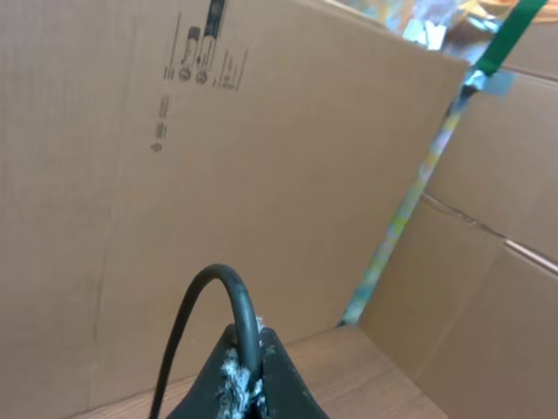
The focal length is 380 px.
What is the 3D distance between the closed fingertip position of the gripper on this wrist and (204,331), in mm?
704

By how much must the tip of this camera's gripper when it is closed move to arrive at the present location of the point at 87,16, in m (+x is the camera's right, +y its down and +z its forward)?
(-0.191, -0.233, 0.282)

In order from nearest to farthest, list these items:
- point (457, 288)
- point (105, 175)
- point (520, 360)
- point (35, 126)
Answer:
point (35, 126), point (105, 175), point (520, 360), point (457, 288)

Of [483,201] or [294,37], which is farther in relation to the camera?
[483,201]

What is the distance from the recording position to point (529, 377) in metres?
0.798

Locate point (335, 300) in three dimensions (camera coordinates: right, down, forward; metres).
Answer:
(0.149, 0.245, 1.023)

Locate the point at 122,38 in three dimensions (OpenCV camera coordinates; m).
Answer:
(-0.173, -0.189, 0.407)

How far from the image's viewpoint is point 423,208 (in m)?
0.978

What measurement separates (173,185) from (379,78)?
16.49 inches

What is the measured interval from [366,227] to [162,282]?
51.7 centimetres

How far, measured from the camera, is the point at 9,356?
1.690 ft

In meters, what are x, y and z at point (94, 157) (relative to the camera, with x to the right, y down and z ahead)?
(-0.227, -0.064, 0.452)

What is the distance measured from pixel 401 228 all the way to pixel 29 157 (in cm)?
87.0

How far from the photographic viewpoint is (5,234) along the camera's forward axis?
0.431 meters

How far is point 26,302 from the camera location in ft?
1.608

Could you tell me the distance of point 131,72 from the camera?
0.430 meters

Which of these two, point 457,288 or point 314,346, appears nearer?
point 457,288

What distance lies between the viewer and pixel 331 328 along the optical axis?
1.094 metres

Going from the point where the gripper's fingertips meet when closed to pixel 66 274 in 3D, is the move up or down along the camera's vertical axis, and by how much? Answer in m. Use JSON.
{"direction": "down", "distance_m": 0.056}

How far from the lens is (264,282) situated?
2.596 ft

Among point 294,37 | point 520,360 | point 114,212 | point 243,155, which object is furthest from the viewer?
point 520,360

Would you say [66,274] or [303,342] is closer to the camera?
[66,274]

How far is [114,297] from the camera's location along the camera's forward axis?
57.5 cm

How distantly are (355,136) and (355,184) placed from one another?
117 millimetres

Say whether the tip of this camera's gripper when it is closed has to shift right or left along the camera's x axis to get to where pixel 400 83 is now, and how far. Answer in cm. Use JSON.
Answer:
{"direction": "right", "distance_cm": 23.7}

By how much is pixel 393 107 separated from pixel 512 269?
426 mm

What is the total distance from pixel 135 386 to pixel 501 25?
105.2cm
